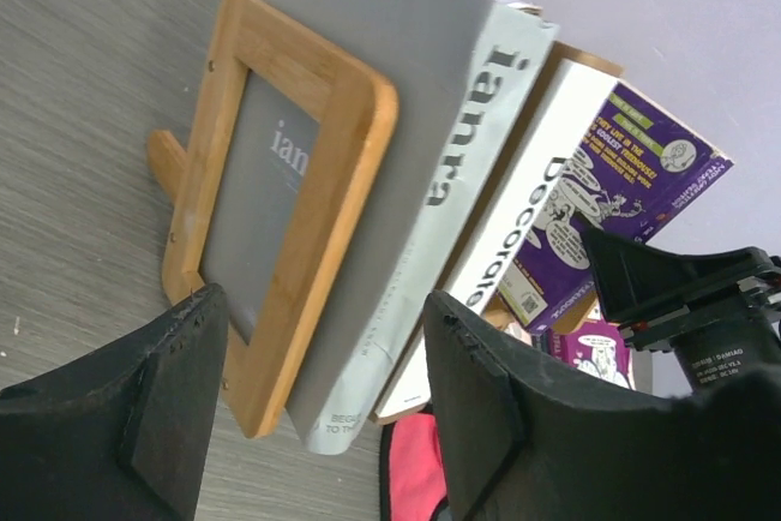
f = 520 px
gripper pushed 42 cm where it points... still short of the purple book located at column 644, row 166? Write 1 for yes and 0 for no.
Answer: 0
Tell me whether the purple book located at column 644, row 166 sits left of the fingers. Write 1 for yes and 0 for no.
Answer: 0
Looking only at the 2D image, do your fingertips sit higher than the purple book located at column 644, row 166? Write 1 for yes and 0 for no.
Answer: 0
